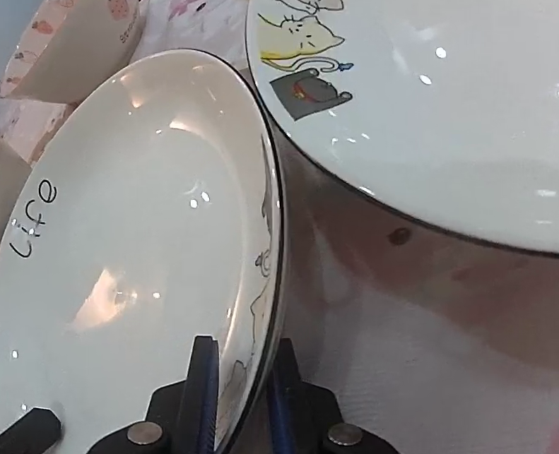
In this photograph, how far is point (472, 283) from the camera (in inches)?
4.05

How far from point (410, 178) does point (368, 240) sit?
0.032 metres

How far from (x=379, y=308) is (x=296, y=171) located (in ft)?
0.187

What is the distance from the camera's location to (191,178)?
173mm

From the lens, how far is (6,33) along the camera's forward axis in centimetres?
242.0

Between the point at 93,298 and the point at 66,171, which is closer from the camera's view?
the point at 93,298

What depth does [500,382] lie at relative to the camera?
9.1 centimetres

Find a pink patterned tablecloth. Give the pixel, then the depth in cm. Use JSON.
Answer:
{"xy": [555, 368], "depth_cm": 8.4}

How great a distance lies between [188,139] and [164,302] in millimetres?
68

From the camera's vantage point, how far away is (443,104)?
11.9 cm

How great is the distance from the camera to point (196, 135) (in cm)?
17.5

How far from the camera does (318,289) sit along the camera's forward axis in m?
0.130

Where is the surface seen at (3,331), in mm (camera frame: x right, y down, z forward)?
(-149, 57, 197)

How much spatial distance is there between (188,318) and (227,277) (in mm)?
23

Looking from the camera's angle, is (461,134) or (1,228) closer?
(461,134)

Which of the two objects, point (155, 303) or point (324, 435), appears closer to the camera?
point (324, 435)

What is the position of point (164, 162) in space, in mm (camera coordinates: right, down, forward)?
(-50, -29, 186)

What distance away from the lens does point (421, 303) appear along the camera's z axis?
0.360 ft
